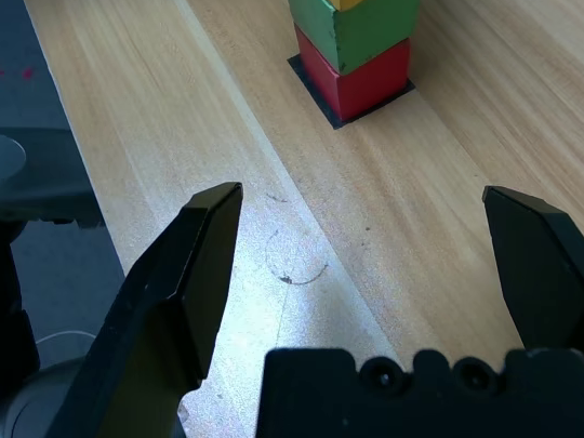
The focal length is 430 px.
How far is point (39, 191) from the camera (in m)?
0.40
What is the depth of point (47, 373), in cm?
31.1
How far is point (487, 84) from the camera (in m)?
0.22
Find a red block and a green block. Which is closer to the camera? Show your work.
Red block: pixel (350, 94), depth: about 20.5 cm
Green block: pixel (350, 37), depth: about 17.0 cm
Compare the depths: 17.0 < 20.5
Answer: green block
